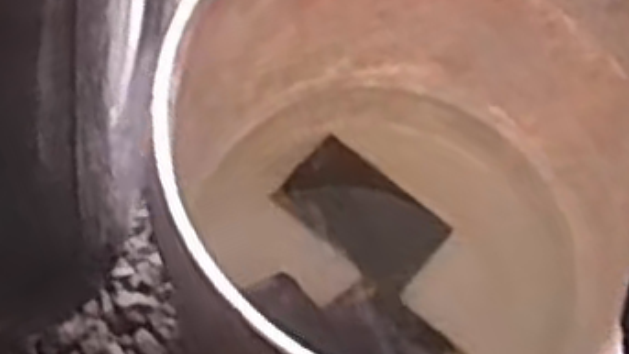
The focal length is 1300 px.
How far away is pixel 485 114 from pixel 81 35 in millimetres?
445

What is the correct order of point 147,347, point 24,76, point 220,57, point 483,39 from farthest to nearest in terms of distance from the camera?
point 147,347 → point 483,39 → point 220,57 → point 24,76

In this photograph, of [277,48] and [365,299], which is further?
[365,299]

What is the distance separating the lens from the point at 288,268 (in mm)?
900

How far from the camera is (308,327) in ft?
2.871

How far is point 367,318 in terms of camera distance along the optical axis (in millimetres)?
897

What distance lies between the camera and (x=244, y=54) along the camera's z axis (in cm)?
77.2

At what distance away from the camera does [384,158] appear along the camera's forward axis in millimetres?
946

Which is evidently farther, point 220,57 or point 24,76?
point 220,57

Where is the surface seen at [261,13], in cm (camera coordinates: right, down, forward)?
(-3.1, -9.4, 75.2)

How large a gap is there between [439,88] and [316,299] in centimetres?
16.8

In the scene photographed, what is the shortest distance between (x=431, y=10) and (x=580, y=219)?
0.568ft

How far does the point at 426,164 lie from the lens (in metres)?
0.941

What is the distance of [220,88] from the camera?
2.561 ft

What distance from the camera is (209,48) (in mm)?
730

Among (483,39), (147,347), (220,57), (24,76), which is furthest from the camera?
(147,347)

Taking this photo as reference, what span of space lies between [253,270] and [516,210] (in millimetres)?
184

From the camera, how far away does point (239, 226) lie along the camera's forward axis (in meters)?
0.904

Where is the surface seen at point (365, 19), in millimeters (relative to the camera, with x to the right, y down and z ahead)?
(33, -100, 832)

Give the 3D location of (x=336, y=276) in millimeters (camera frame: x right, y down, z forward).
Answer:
(15, 68, 904)

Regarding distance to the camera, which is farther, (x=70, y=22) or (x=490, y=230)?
(x=490, y=230)

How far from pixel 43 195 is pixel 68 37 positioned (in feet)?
0.255

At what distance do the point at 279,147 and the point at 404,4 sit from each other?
0.531ft
